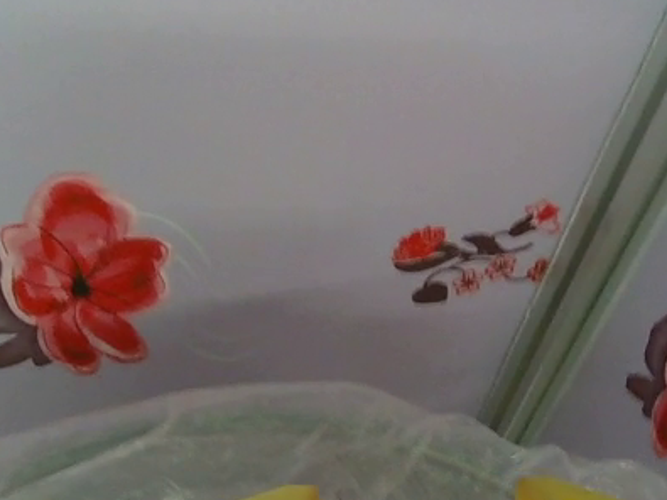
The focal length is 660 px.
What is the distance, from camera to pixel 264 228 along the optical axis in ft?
1.072

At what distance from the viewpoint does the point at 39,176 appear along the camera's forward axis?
28.0 centimetres

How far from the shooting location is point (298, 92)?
0.284 meters

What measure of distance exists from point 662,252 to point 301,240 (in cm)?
20.0

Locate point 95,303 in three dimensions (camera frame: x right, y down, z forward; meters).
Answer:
(-0.113, 0.026, 0.328)

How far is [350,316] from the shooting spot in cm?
38.4

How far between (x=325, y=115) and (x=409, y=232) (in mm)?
89

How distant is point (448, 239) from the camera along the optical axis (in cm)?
36.4

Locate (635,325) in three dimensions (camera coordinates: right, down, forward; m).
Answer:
(0.180, 0.045, 0.374)

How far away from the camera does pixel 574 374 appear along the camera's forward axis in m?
0.426

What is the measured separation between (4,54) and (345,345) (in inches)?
9.22

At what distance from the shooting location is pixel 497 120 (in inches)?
12.60

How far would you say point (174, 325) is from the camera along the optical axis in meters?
0.352

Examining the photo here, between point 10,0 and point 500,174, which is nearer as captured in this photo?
point 10,0

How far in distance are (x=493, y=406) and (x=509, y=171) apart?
0.206m

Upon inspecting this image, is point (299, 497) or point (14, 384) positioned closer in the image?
point (299, 497)

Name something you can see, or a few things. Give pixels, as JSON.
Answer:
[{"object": "clear bag", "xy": [200, 460]}]

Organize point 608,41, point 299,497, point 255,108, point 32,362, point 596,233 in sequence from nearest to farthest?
point 299,497 < point 255,108 < point 608,41 < point 32,362 < point 596,233
